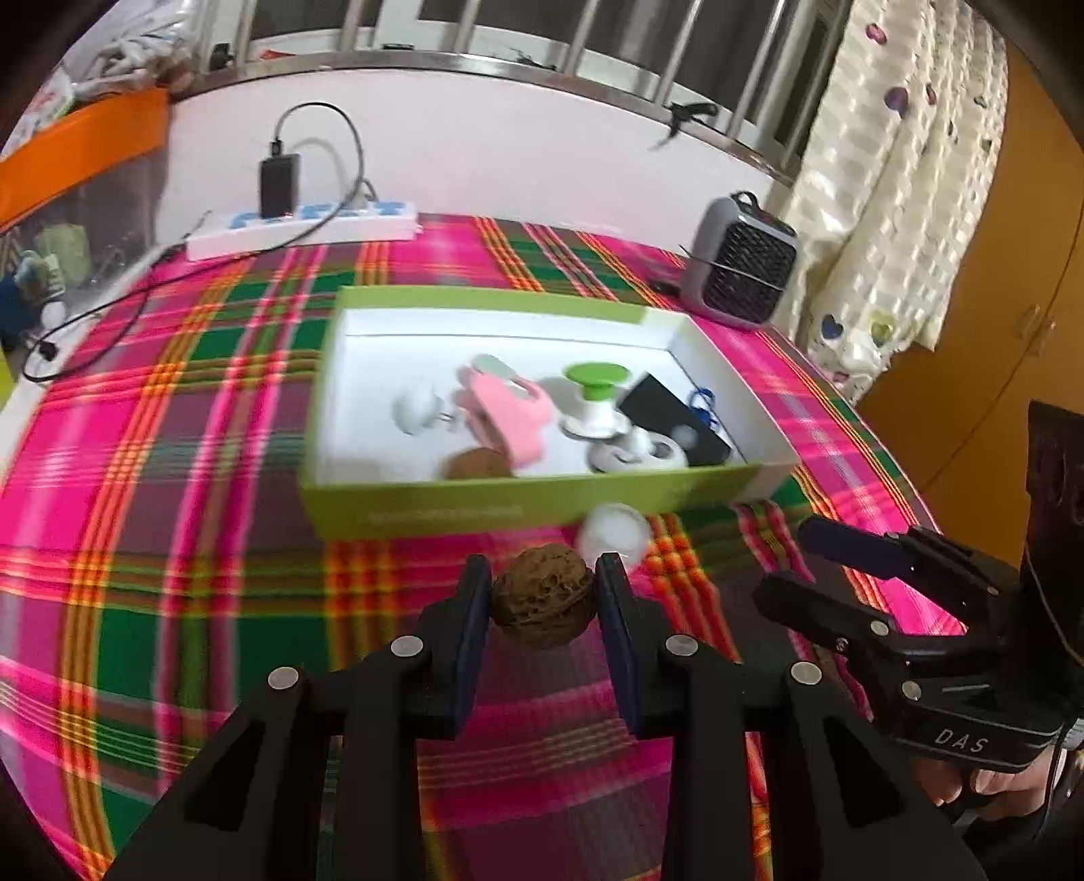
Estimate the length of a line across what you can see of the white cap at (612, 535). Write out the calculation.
True size ≈ 3.1 cm
Edge pixels: (578, 532), (652, 539)
Size in the image = √((652 - 578)² + (539 - 532)²) = 74 px
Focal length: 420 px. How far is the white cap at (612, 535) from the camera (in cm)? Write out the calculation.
Distance from the camera = focal length × true size / size in the image = 420 × 3.1 / 74 = 17.6 cm
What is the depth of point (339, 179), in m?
0.379
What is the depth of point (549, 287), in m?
0.353
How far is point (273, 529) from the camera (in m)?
0.142
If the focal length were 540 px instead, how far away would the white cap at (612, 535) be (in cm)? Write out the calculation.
Distance from the camera = focal length × true size / size in the image = 540 × 3.1 / 74 = 22.6 cm
